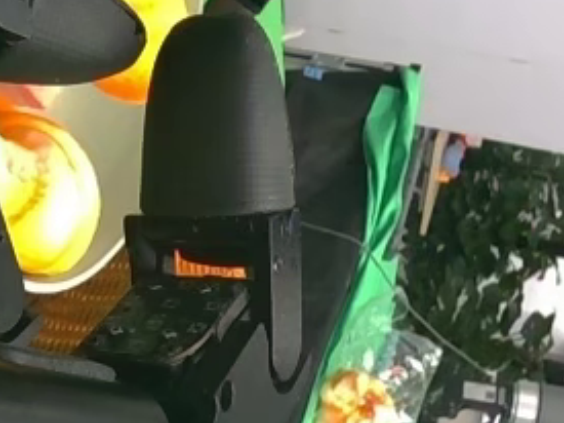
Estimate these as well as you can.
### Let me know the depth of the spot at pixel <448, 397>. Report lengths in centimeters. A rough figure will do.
roughly 132 cm

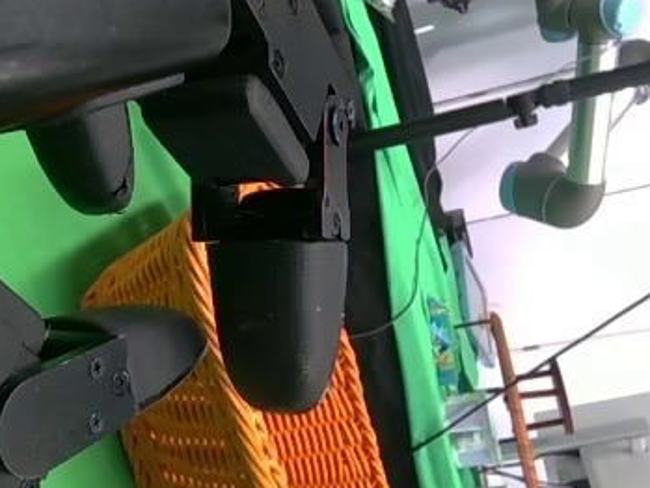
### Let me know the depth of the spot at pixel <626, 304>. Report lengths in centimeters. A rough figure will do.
roughly 203 cm

